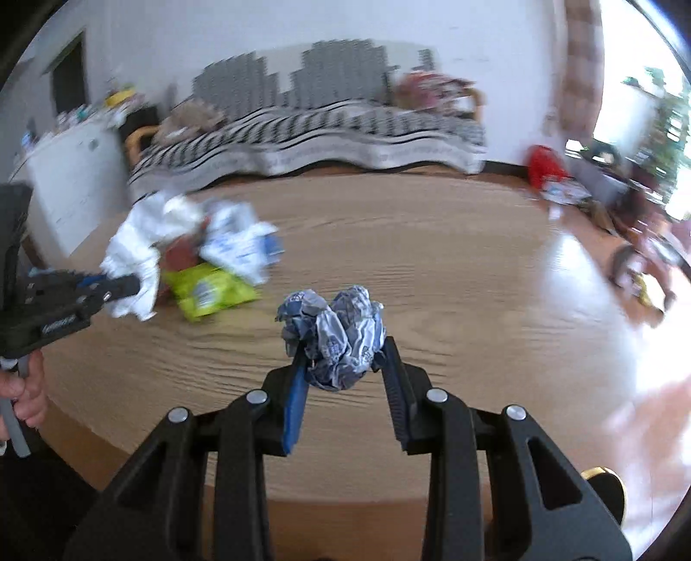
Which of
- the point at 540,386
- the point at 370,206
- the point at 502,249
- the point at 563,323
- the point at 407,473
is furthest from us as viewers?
the point at 370,206

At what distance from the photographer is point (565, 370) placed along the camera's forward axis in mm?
187

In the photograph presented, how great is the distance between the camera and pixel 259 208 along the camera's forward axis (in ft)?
1.42

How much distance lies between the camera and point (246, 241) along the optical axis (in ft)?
0.85

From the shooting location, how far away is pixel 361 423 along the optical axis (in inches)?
7.04

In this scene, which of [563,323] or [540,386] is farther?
[563,323]

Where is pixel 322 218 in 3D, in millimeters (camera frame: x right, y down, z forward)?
(-37, -96, 390)

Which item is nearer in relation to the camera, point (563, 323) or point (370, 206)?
point (563, 323)

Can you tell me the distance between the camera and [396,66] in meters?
1.09

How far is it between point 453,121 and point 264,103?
0.98 metres

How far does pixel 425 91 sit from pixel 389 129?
0.35 meters

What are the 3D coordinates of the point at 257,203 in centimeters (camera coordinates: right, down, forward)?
(-16.2, -14.4, 44.7)

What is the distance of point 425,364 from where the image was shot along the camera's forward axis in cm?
21.4

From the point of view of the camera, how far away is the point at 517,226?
37.0 centimetres

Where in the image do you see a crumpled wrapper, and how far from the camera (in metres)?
(335, 335), 0.098 metres

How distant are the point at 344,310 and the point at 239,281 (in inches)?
7.52

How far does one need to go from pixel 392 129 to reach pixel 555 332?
0.92 metres

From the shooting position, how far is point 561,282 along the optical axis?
0.896ft
